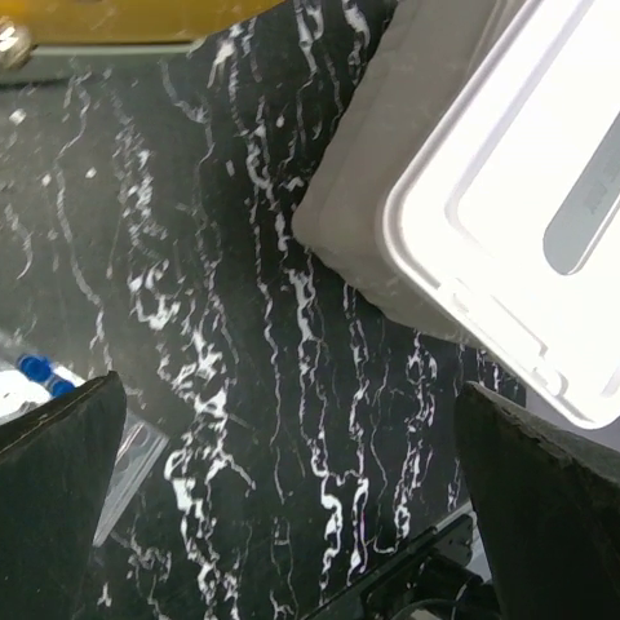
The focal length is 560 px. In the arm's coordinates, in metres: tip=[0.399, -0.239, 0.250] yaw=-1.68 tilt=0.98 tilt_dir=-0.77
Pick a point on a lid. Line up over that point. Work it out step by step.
Lid: pixel (606, 136)
Spot straight below the gripper: (16, 296)
Gap right in the image ≈ 0.297 m
Gap up in the image ≈ 0.096 m
Image right, in the arm's axes = (cos(yaw), sin(yaw)) = (cos(-1.68), sin(-1.68)) = (-0.109, -0.994)
Image up, in the arm's axes = (-sin(yaw), cos(yaw)) = (0.994, -0.109)
Move = gap right × image right + gap up × image up = 0.297 × (-0.109, -0.994) + 0.096 × (0.994, -0.109) = (0.063, -0.306) m
Target = tip + move = (0.399, -0.239) + (0.063, -0.306) = (0.462, -0.545) m
Length of the move = √(0.063² + (-0.306)²) = 0.312 m
Lined up before the move (within 0.02 m)? 0.312 ≥ 0.02, so no
